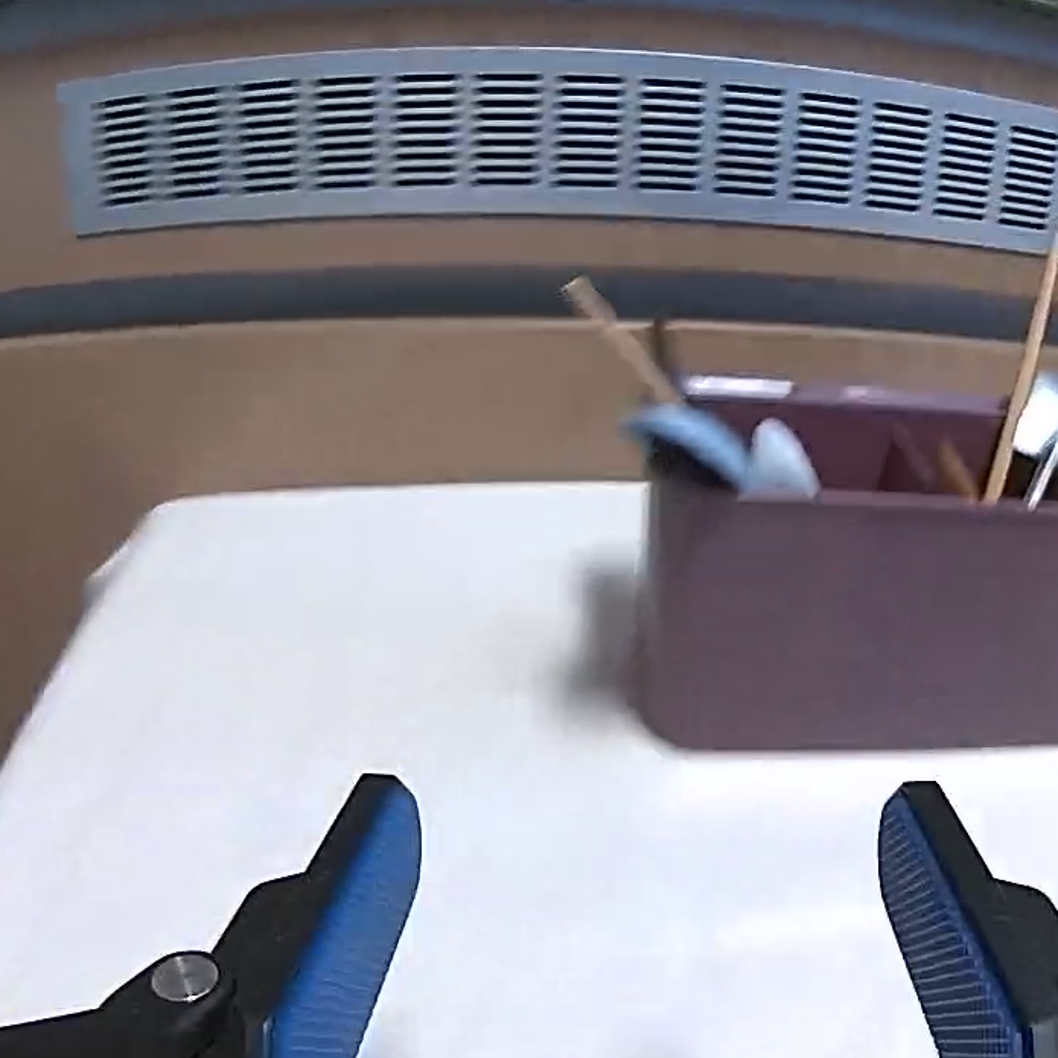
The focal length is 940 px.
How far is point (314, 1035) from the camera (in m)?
0.075
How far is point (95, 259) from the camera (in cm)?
39.9
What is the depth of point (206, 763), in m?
0.299
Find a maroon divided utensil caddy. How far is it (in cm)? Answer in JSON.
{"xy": [856, 612], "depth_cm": 29.3}
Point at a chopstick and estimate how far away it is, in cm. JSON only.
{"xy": [1042, 303], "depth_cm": 33.8}
